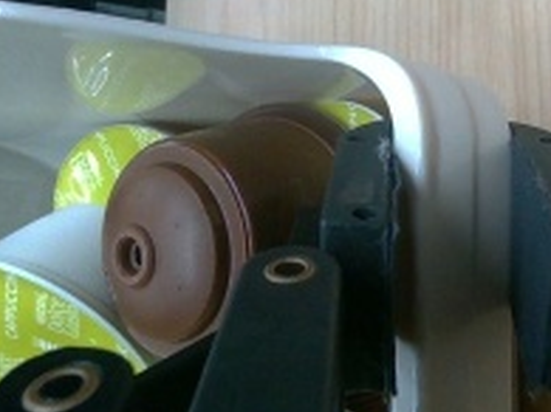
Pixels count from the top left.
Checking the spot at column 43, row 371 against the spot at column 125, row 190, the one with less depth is the spot at column 43, row 371.
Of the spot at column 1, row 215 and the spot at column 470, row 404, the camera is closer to the spot at column 470, row 404.
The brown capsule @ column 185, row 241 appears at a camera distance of 9 cm.
